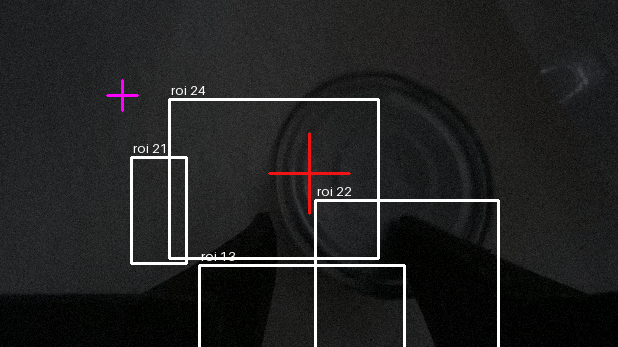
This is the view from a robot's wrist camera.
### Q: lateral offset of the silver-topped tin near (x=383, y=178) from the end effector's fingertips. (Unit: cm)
1.6 cm right.

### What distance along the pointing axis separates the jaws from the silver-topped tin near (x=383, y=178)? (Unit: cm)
~1.4 cm.

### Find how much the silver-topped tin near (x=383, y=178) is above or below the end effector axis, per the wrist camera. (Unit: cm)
1.3 cm up.

